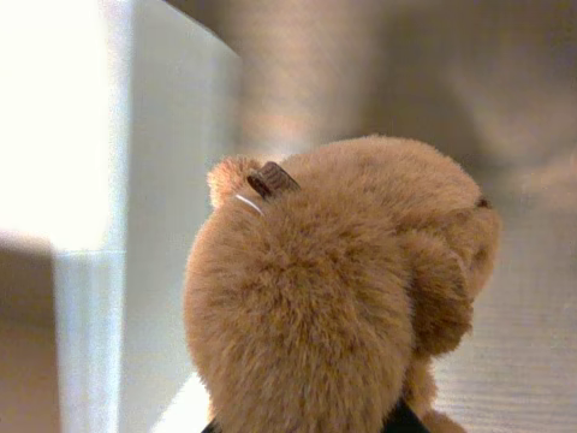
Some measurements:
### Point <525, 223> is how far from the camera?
About 18.8cm

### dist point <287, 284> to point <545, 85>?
About 17.7cm

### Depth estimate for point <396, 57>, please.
About 18.5cm

